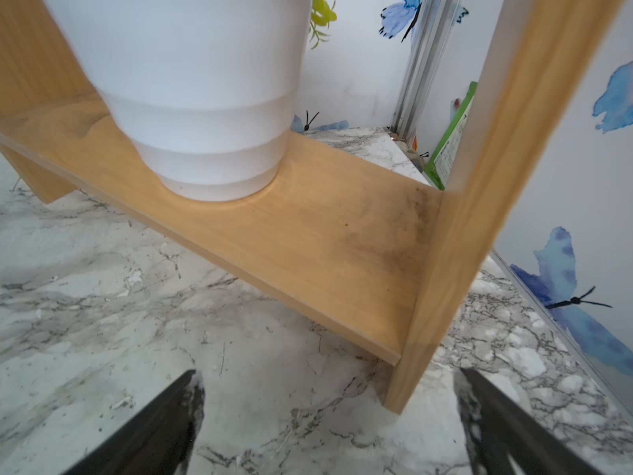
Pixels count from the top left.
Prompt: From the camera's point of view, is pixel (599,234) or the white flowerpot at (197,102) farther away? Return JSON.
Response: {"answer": "pixel (599,234)"}

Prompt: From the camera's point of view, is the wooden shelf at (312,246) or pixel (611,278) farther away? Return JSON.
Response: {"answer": "pixel (611,278)"}

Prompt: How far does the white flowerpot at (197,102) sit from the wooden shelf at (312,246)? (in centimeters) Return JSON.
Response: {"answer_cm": 9.2}

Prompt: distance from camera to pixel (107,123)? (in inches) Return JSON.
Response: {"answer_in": 8.8}

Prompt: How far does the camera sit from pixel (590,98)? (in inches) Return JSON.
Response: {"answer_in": 9.3}

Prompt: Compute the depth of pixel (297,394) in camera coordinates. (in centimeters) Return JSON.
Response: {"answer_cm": 18.1}

